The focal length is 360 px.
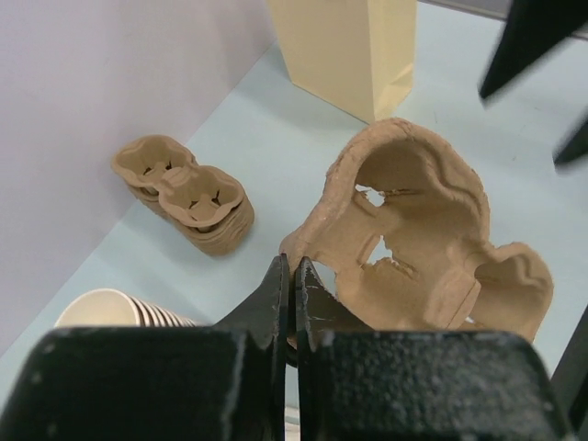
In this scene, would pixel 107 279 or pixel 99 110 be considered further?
pixel 107 279

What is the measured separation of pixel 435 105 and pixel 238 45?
1.295ft

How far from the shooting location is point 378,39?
1.601 feet

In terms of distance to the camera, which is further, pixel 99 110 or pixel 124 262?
pixel 124 262

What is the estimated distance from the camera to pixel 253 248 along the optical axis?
1.944 feet

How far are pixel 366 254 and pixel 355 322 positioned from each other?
0.380ft

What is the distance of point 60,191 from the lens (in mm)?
559

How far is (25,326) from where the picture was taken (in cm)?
62.3

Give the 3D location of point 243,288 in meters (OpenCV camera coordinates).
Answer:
(-0.084, 0.104, 0.567)

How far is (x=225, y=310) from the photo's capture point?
56.0 centimetres

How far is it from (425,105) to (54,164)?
0.611m

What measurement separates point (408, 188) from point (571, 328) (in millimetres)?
435

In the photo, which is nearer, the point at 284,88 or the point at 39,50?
the point at 39,50

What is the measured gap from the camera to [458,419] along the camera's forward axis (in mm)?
30

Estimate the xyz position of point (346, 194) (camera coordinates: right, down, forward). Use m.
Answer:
(0.019, -0.011, 0.135)

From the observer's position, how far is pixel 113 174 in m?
0.620

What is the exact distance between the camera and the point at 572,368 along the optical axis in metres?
0.434
